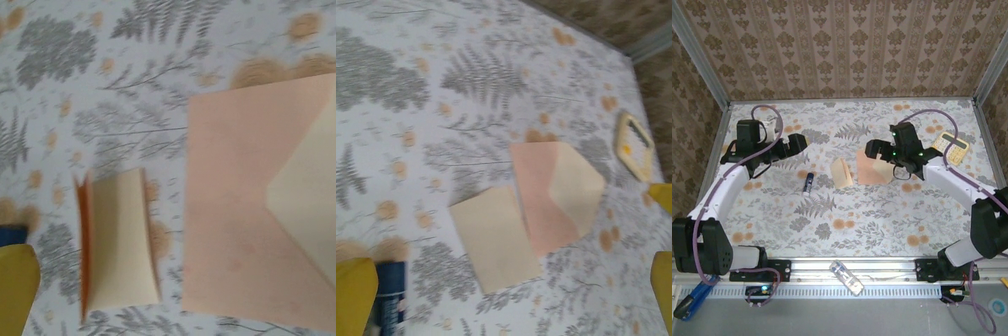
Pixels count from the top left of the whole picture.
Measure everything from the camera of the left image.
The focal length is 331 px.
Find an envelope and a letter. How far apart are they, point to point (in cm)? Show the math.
Envelope: at (247, 210), depth: about 23.1 cm
Letter: at (116, 247), depth: about 27.3 cm
Difference across the image: about 11.0 cm
Depth difference = 27.3 - 23.1 = 4.2 cm
Distance = sqrt(difference across the image^2 + depth difference^2) = sqrt(11.0^2 + 4.2^2) = 11.8 cm
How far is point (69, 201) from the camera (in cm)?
30.6
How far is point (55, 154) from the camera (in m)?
0.326
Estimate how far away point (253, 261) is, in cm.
22.2
